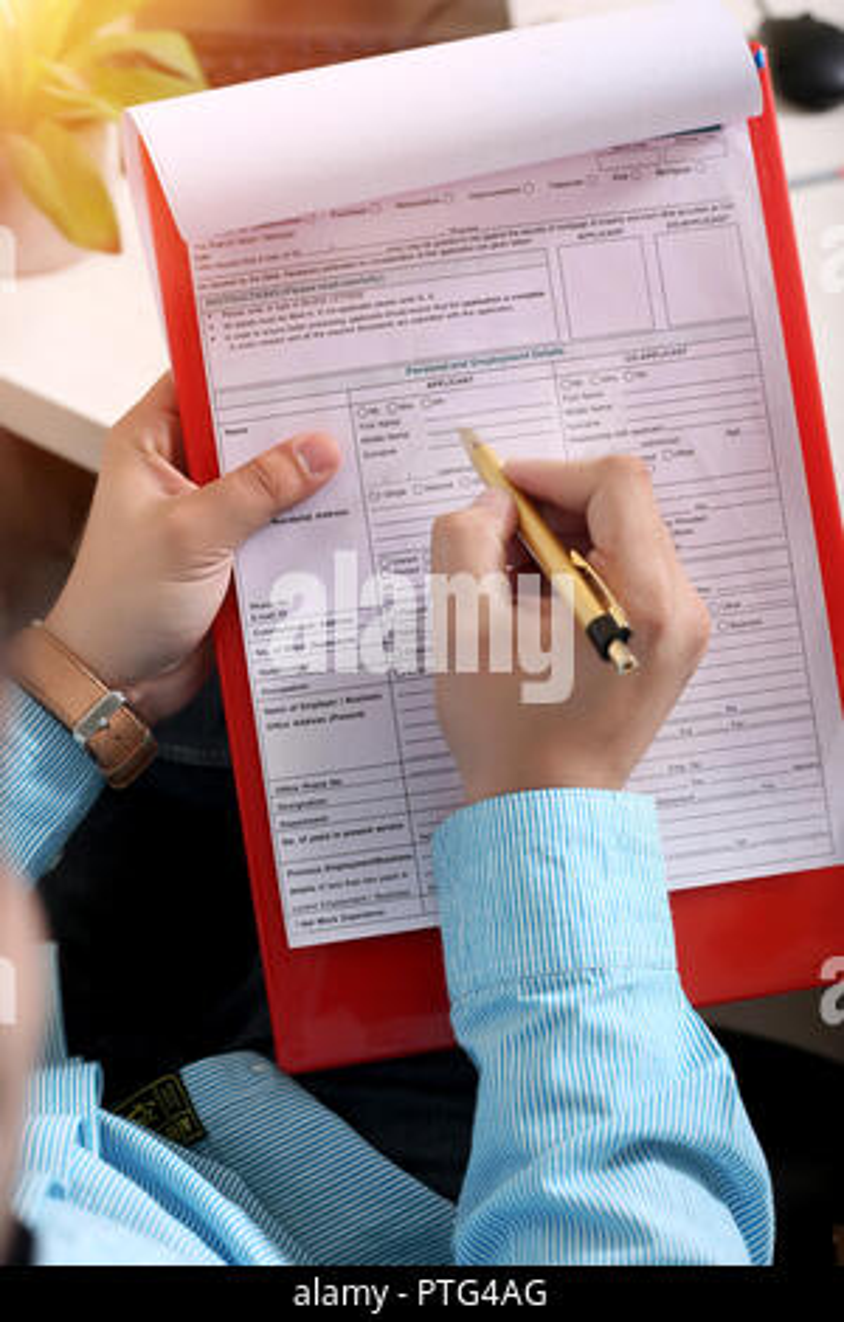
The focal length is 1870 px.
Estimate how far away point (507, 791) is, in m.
0.65
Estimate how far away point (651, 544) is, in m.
0.64
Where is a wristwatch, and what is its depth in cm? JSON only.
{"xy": [82, 704], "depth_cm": 71.7}
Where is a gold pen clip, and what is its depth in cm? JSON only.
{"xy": [600, 589], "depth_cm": 63.2}
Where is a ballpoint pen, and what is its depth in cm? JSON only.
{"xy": [558, 563], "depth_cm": 63.4}
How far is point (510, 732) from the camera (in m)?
0.65
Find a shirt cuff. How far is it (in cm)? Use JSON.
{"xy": [552, 887], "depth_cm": 63.2}
